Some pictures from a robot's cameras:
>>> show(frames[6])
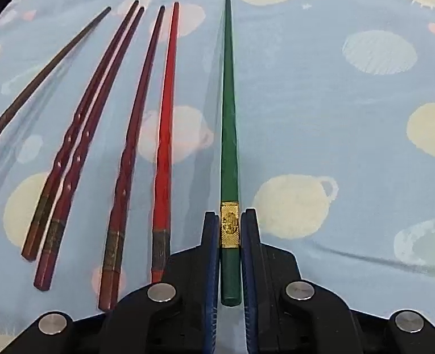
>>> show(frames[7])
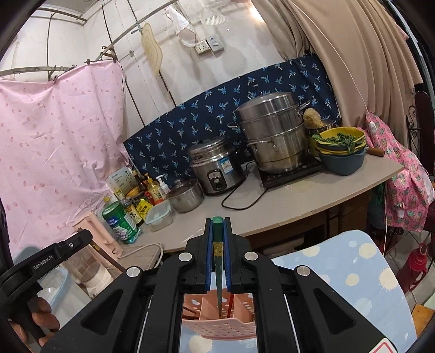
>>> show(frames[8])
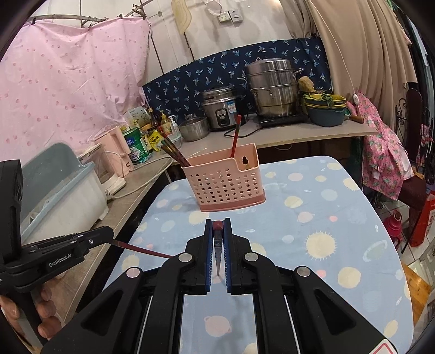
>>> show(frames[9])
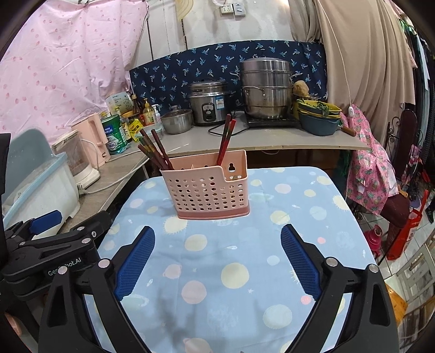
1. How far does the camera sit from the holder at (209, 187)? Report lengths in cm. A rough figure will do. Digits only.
36
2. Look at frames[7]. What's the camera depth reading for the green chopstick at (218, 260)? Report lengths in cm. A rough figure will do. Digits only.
11
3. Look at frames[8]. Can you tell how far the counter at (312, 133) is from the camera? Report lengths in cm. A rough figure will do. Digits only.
65
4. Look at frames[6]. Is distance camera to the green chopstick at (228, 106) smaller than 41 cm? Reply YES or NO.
YES
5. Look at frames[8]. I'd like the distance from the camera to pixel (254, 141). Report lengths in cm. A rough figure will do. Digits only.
74
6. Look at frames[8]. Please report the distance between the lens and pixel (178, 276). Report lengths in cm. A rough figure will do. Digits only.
6
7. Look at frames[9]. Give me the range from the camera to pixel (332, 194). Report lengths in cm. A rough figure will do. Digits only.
41
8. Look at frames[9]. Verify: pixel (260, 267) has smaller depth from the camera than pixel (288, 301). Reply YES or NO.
NO
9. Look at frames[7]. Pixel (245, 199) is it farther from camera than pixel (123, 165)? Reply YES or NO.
NO
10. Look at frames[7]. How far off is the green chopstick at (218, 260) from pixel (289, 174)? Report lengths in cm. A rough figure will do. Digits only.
63
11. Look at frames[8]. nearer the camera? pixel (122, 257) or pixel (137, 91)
pixel (122, 257)
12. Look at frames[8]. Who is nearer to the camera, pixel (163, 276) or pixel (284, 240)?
pixel (163, 276)
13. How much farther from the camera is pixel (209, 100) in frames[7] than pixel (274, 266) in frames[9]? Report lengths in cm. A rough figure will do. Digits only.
63
